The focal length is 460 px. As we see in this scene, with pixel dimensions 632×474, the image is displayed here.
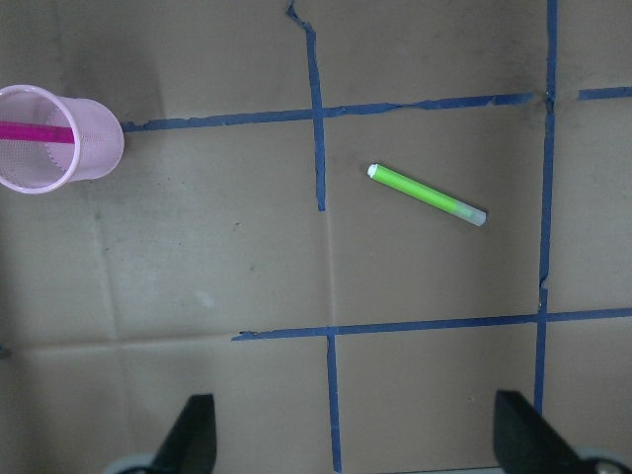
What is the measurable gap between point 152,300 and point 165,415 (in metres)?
0.14

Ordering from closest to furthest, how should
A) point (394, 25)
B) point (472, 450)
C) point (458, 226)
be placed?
point (394, 25) < point (458, 226) < point (472, 450)

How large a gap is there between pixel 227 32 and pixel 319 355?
1.175 ft

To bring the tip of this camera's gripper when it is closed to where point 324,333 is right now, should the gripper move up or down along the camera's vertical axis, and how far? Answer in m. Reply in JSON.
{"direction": "down", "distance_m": 0.053}

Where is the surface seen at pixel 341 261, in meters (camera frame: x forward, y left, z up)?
(0.500, -0.021, -0.030)

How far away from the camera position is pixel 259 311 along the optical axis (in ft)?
1.68

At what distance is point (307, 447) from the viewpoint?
0.55 meters

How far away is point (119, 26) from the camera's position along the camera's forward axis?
45.2cm

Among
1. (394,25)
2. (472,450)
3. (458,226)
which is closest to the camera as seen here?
(394,25)

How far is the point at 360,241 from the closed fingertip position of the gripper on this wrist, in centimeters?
34.2

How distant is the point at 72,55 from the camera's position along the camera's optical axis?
0.46 meters

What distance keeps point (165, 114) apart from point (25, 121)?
127 mm

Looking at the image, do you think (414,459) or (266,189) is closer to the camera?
(266,189)

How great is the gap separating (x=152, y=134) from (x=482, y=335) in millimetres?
421

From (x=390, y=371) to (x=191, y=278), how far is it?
250mm

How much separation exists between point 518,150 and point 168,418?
497 mm

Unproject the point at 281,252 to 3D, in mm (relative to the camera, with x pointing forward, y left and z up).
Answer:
(498, 44, -20)

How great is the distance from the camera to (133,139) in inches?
18.69

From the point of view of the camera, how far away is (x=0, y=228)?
0.49 meters

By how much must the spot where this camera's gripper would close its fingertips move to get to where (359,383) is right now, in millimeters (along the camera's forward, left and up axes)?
(370, -33, -114)

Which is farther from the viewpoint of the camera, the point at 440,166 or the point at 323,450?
the point at 323,450

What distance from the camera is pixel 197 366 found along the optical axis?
527 millimetres

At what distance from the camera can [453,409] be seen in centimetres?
53.6

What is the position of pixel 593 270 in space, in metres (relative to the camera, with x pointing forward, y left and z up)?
(0.501, -0.299, -0.040)

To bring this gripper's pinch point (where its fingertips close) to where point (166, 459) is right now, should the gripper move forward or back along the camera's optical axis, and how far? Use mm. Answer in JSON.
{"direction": "back", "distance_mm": 50}

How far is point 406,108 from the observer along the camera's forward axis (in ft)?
1.53

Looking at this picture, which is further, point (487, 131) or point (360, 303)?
point (360, 303)
